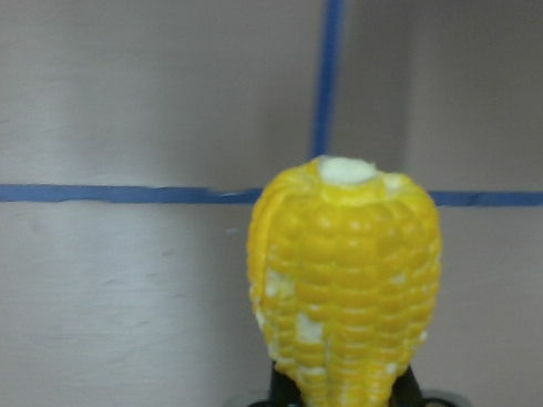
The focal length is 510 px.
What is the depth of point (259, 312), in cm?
12.4
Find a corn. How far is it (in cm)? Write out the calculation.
Position in the image: (345, 233)
Edge pixels: (253, 303), (433, 303)
Apparent span = 433 − 253 = 180 px
Real span ≈ 4.3 cm
Distance = focal length × real span ÷ apparent span = 510 × 4.3 ÷ 180 = 12.2 cm
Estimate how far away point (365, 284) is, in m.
0.11
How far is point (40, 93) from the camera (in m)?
0.28
